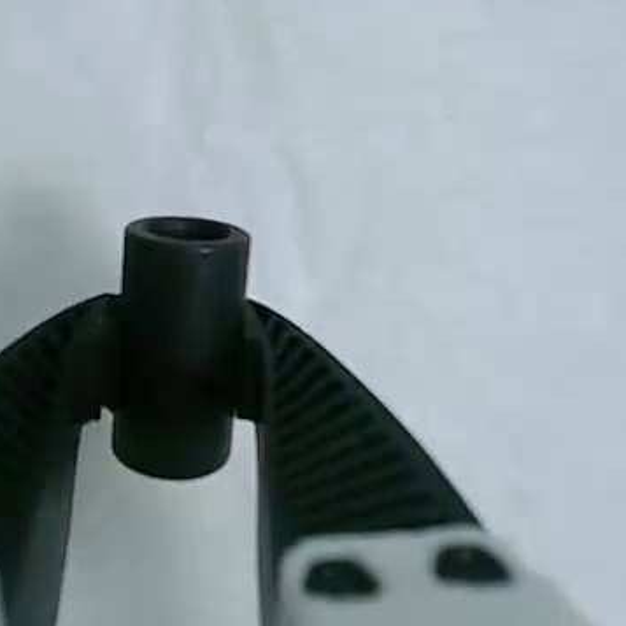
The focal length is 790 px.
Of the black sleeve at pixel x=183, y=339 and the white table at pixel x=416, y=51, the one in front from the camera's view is the black sleeve.
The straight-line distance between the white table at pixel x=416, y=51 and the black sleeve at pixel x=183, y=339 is 10 centimetres.
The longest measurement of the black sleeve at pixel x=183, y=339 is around 4 centimetres.
